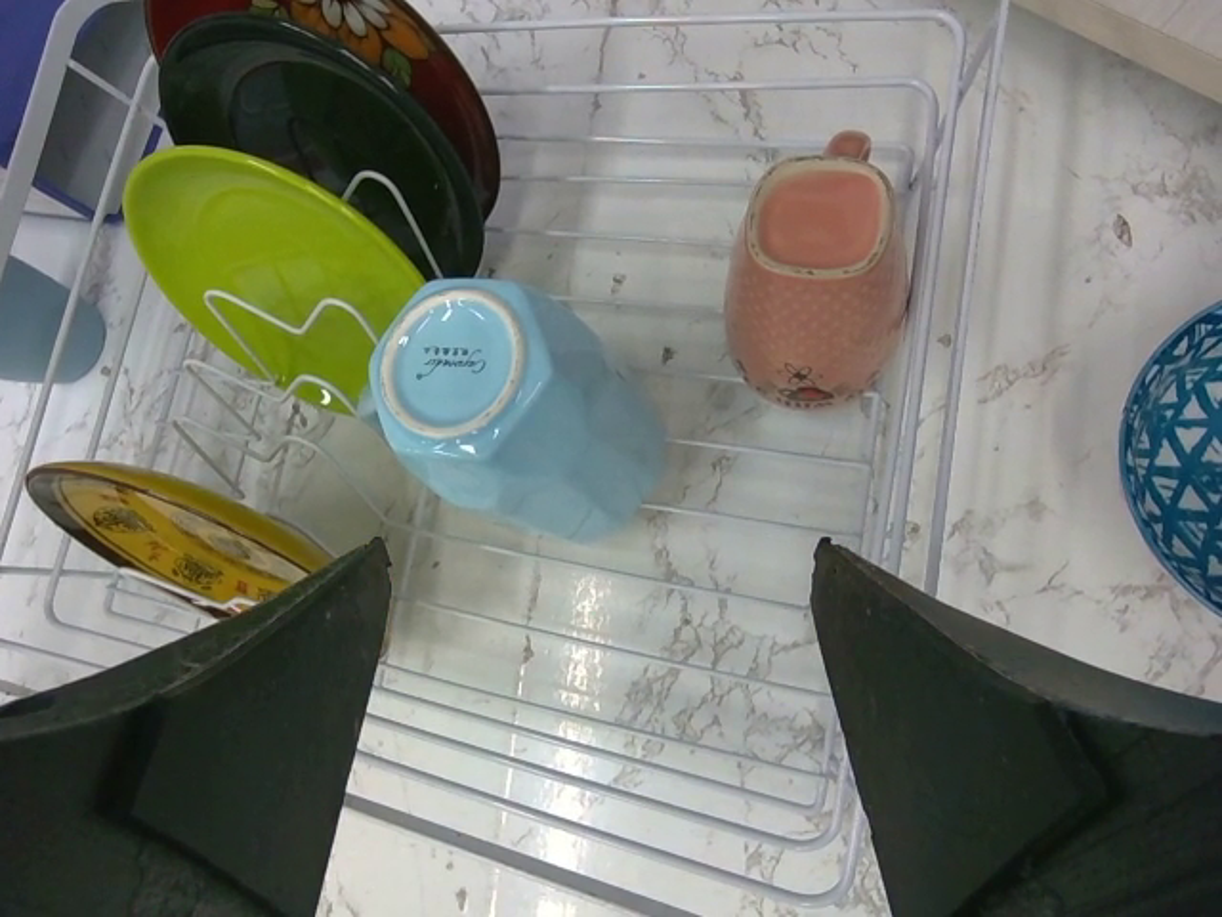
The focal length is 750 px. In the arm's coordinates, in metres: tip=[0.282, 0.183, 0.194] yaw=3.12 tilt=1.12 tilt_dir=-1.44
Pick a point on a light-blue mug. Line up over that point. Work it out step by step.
Light-blue mug: pixel (499, 396)
Where the gripper would land: (732, 603)
Error right in the picture ~ -0.043 m
Error up in the picture ~ 0.054 m
Picture right, in the arm's axes = (cos(yaw), sin(yaw)) = (cos(3.12), sin(3.12)) = (-1.000, 0.022)
Picture up, in the arm's axes = (-sin(yaw), cos(yaw)) = (-0.022, -1.000)
Move = error right * picture right + error up * picture up = -0.043 * (-1.000, 0.022) + 0.054 * (-0.022, -1.000) = (0.042, -0.055) m
New position = tip + move = (0.282, 0.183) + (0.042, -0.055) = (0.324, 0.128) m
Length of the move = sqrt(0.042**2 + (-0.055)**2) = 0.069 m
Lined up before the move (within 0.02 m)? 0.069 >= 0.02, so no
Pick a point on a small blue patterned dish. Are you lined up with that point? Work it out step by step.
Small blue patterned dish: pixel (1173, 409)
Where the gripper would land: (732, 603)
Error right in the picture ~ 0.165 m
Error up in the picture ~ 0.064 m
Picture right, in the arm's axes = (cos(yaw), sin(yaw)) = (cos(3.12), sin(3.12)) = (-1.000, 0.022)
Picture up, in the arm's axes = (-sin(yaw), cos(yaw)) = (-0.022, -1.000)
Move = error right * picture right + error up * picture up = 0.165 * (-1.000, 0.022) + 0.064 * (-0.022, -1.000) = (-0.166, -0.060) m
New position = tip + move = (0.282, 0.183) + (-0.166, -0.060) = (0.116, 0.123) m
Length of the move = sqrt((-0.166)**2 + (-0.060)**2) = 0.177 m
Lined up (within 0.02 m)? 0.177 >= 0.02, so no
